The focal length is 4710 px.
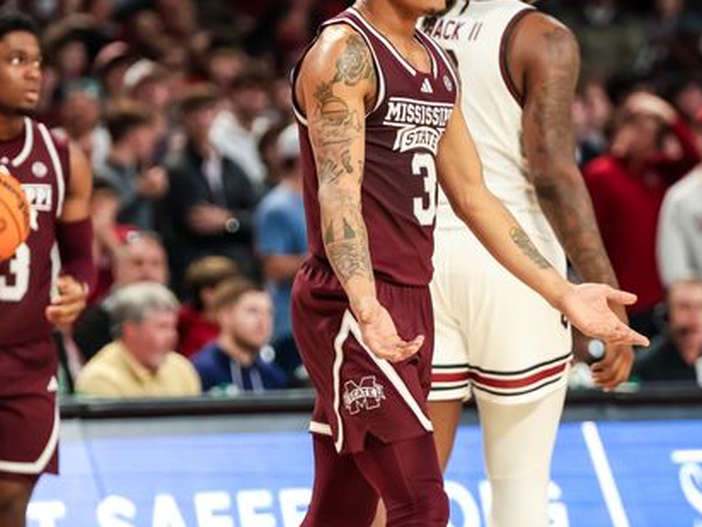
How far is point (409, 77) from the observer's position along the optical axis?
1234 centimetres

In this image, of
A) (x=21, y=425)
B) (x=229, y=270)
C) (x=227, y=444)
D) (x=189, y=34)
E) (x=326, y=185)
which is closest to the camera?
(x=326, y=185)

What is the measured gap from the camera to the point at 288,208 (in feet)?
88.5

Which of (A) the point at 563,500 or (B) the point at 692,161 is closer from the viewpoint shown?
(A) the point at 563,500

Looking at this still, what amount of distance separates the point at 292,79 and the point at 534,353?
1.37m

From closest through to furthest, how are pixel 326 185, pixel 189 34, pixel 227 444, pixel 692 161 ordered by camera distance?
pixel 326 185, pixel 227 444, pixel 692 161, pixel 189 34

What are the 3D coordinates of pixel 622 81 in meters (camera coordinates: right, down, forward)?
(2.18, -1.46, 37.80)

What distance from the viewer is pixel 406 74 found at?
1233 cm

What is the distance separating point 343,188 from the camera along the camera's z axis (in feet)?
39.0

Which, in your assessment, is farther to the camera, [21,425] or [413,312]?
[21,425]

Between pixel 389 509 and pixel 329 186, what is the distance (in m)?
0.83

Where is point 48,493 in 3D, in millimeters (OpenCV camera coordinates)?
(-1222, 930, 19066)

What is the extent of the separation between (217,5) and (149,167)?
1006cm

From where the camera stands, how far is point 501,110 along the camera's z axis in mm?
13914

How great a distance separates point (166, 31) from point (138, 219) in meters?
9.17

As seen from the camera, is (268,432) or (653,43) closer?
(268,432)

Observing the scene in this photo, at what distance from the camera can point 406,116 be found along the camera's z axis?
12.4m

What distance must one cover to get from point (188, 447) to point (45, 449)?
4.33 meters

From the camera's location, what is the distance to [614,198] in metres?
29.3

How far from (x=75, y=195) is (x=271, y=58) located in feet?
70.3

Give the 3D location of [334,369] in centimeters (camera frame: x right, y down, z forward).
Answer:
(-4, 27, 1217)

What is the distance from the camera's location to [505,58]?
1385 centimetres

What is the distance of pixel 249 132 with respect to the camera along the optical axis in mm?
31799
